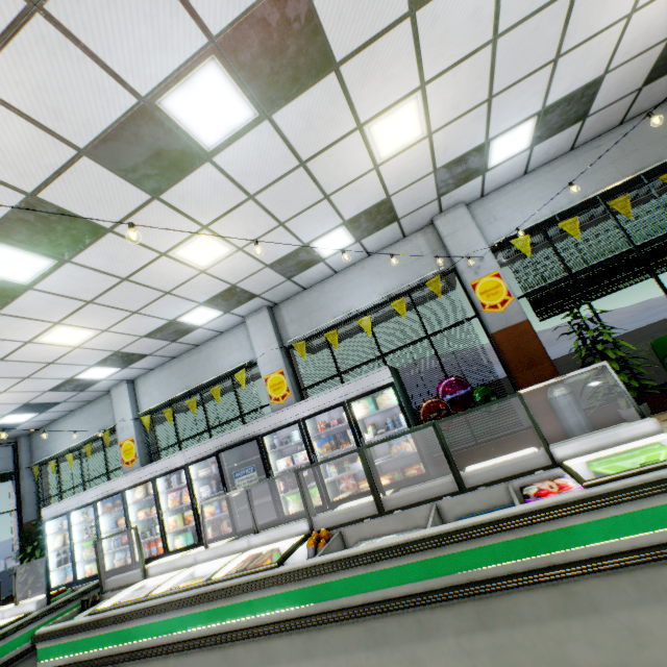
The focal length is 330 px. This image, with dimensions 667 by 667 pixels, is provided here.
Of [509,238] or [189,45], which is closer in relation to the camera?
[189,45]

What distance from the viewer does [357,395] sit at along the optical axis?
248 inches

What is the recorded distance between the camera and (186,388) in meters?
9.32

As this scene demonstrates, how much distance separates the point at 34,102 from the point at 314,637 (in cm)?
476

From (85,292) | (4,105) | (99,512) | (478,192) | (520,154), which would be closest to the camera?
(4,105)

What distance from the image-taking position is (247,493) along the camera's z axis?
118 inches

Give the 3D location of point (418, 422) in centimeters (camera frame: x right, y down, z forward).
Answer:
(167, 176, 657)

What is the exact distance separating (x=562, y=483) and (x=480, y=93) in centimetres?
497

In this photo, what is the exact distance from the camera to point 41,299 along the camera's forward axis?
17.7 feet

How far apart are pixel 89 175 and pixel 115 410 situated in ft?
26.9

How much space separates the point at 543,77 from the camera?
15.4ft

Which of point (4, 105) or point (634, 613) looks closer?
point (634, 613)

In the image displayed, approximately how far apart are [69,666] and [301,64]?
567 cm

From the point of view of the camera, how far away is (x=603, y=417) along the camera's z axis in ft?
19.1

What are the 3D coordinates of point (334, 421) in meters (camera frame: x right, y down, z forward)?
(0.01, 1.71, 6.49)

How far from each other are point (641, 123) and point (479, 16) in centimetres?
503

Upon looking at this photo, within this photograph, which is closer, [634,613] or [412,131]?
[634,613]

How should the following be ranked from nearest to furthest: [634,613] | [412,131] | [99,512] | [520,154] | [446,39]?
[634,613] → [446,39] → [412,131] → [520,154] → [99,512]

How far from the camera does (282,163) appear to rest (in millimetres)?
4512

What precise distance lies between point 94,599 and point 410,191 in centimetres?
690

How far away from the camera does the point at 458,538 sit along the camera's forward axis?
1.75 meters

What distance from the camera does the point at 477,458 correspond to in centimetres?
644

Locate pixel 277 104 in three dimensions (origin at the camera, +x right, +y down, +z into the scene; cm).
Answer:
(-63, -257, 374)
